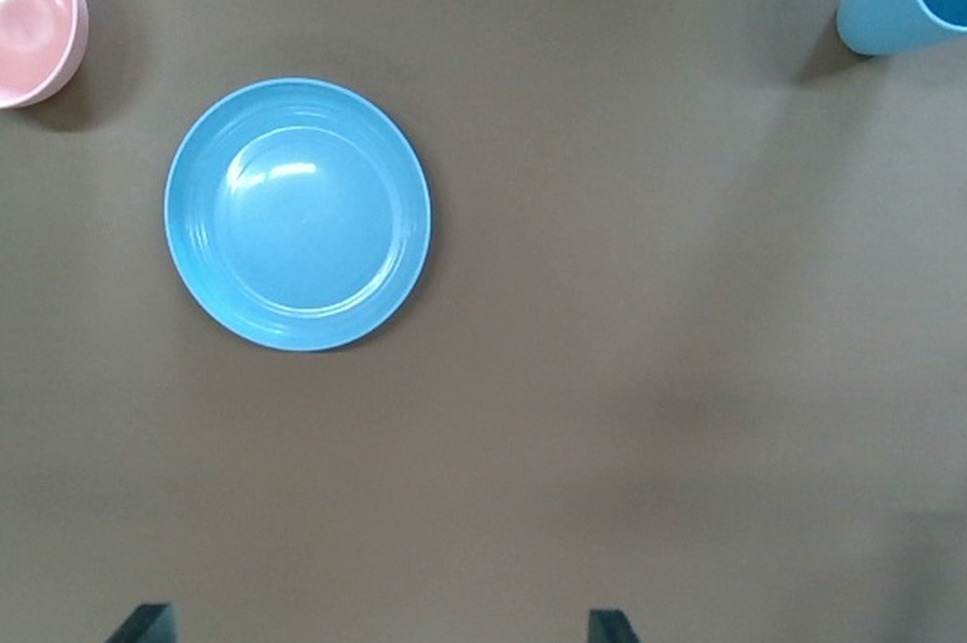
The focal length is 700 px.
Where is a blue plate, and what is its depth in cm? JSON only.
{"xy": [297, 214], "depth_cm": 53.6}
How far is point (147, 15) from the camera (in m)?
0.516
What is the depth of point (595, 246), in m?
0.541
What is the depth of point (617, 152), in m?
0.528
